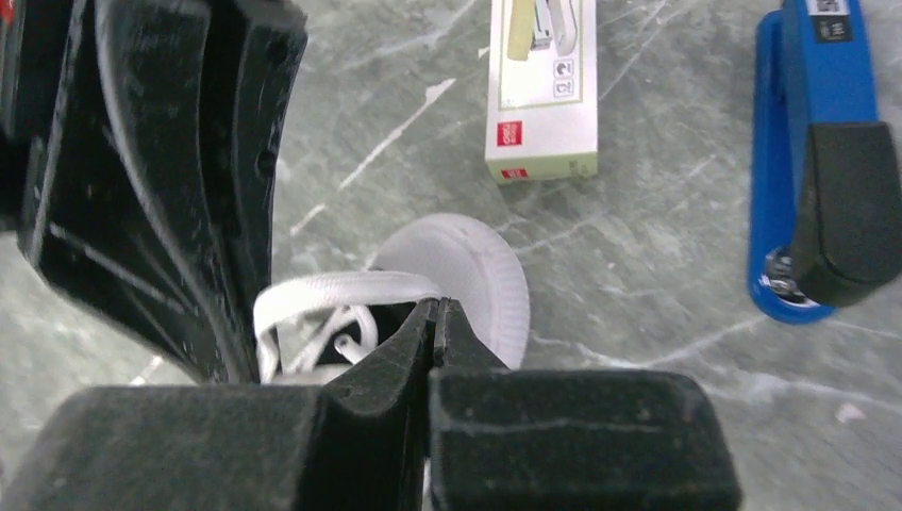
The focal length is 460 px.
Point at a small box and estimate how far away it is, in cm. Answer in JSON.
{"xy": [543, 80], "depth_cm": 22.7}
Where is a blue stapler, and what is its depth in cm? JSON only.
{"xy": [824, 236], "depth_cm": 15.8}
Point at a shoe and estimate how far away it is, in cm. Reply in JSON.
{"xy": [446, 258], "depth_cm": 21.9}
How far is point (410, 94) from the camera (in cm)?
29.2
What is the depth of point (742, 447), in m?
0.204
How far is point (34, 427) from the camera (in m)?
0.334
